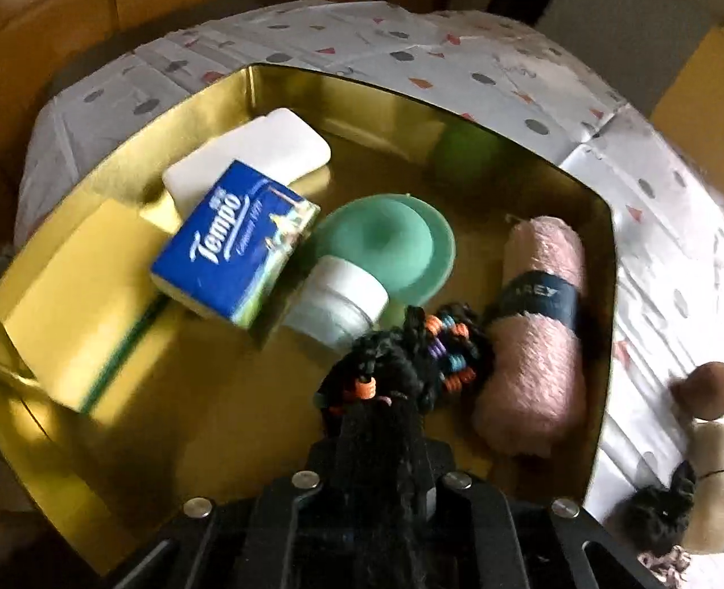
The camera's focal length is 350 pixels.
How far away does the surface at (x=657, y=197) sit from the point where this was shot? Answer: 30.0 cm
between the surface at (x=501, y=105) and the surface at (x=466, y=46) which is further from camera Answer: the surface at (x=466, y=46)
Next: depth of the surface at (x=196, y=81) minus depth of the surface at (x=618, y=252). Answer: 6.0 cm
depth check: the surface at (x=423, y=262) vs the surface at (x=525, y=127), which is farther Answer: the surface at (x=525, y=127)
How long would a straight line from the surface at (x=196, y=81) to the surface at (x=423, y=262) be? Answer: 32.6 cm
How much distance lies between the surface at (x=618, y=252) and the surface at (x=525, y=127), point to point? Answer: 15.3 cm
